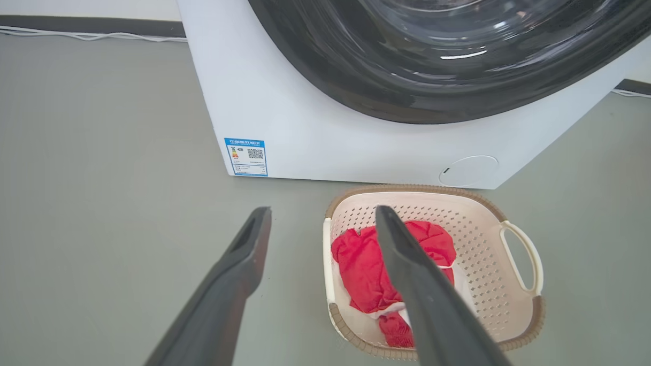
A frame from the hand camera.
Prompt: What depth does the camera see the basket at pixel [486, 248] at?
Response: Depth: 17.2 inches.

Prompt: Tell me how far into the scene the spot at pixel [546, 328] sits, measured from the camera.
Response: The spot at pixel [546, 328] sits about 18.2 inches away.

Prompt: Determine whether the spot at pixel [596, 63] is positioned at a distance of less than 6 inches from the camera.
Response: No.

